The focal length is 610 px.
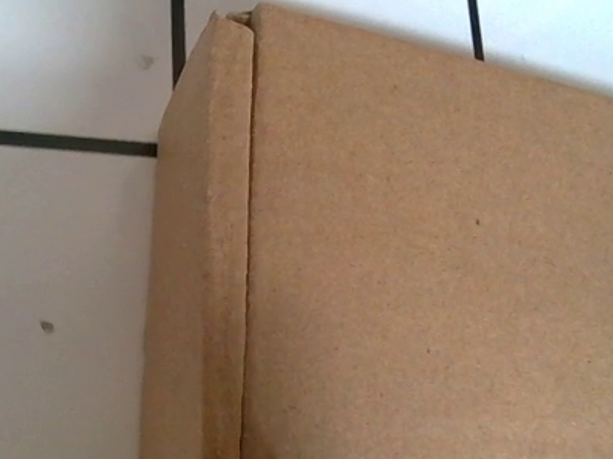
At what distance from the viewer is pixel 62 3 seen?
0.150 metres

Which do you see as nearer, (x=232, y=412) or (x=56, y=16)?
(x=232, y=412)

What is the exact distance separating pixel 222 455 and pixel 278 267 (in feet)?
0.103

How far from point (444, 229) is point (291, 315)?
0.122 feet

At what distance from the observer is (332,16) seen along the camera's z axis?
0.186 metres

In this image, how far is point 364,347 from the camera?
10.5 cm

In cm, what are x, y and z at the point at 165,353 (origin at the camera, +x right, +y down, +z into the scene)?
(-2.7, 2.4, 11.4)

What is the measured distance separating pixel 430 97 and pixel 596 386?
6.8 centimetres

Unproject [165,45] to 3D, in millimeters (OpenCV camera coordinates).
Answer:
(-37, -48, 160)

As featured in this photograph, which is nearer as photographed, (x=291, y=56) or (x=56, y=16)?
(x=291, y=56)

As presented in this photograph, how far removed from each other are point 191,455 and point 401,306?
0.045 metres

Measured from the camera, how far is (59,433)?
12.5 centimetres

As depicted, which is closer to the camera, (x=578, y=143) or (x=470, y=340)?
(x=470, y=340)

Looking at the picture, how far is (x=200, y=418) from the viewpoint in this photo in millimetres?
88

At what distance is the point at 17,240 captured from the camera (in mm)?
131

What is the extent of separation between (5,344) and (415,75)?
0.337 feet

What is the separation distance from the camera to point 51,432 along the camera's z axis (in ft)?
0.409

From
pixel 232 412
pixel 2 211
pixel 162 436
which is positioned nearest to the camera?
pixel 232 412

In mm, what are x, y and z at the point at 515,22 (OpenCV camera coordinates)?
(69, -69, 219)

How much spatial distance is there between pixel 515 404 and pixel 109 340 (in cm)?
8.7

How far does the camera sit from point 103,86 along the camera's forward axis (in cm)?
14.9

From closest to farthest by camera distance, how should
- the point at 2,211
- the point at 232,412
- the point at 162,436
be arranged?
1. the point at 232,412
2. the point at 162,436
3. the point at 2,211

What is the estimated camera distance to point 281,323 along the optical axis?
3.89 inches
